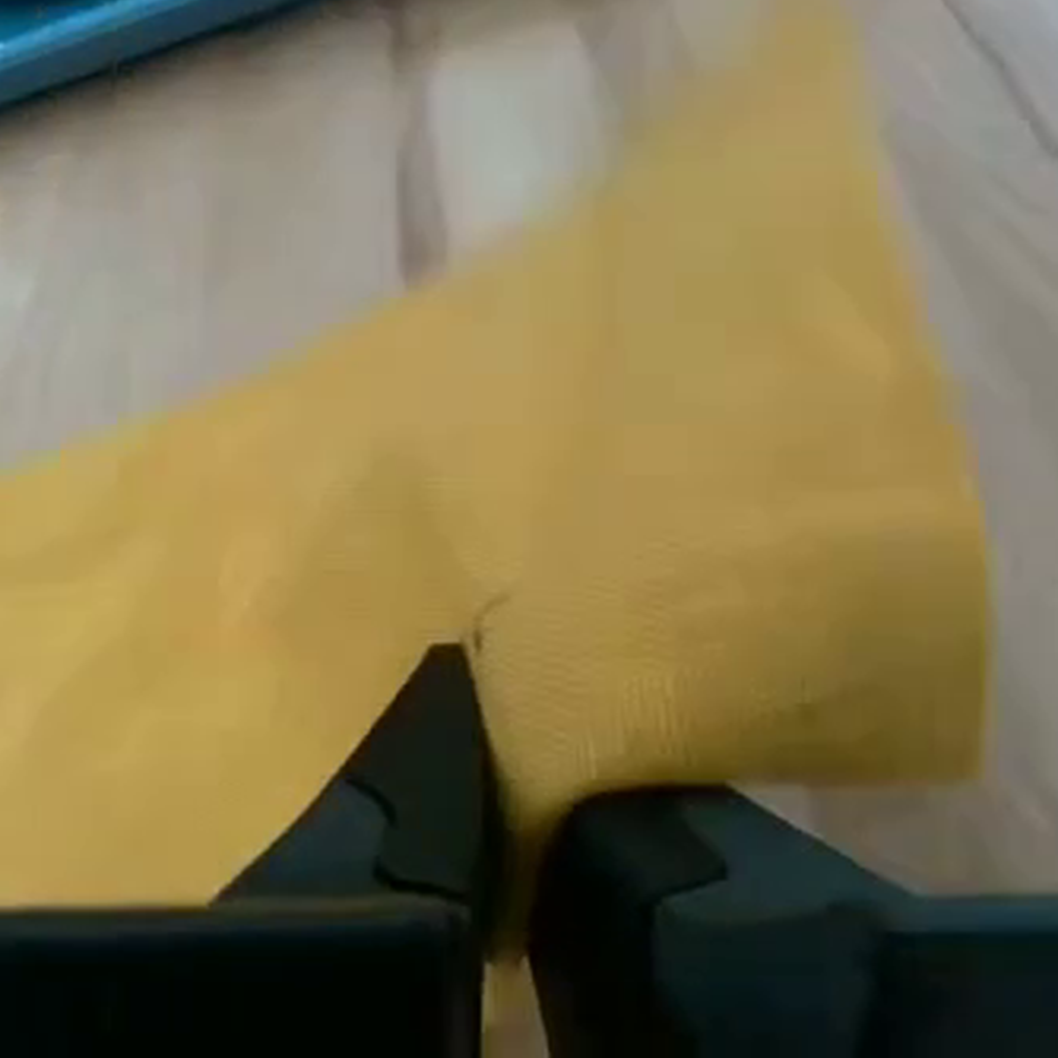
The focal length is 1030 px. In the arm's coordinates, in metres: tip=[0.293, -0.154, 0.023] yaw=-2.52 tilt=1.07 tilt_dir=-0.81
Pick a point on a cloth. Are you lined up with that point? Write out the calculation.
Cloth: pixel (23, 692)
Spot straight below the gripper: (525, 820)
Gap right in the picture ≈ -0.079 m
Gap up in the picture ≈ 0.029 m
Picture right, in the arm's axes = (cos(yaw), sin(yaw)) = (cos(-2.52), sin(-2.52)) = (-0.813, -0.582)
Picture up, in the arm's axes = (-sin(yaw), cos(yaw)) = (0.582, -0.813)
Move = gap right × picture right + gap up × picture up = -0.079 × (-0.813, -0.582) + 0.029 × (0.582, -0.813) = (0.081, 0.022) m
Goal = tip + move = (0.293, -0.154) + (0.081, 0.022) = (0.374, -0.132) m
Length of the move = √(0.081² + 0.022²) = 0.084 m
Lined up (within 0.02 m)? 0.084 ≥ 0.02, so no
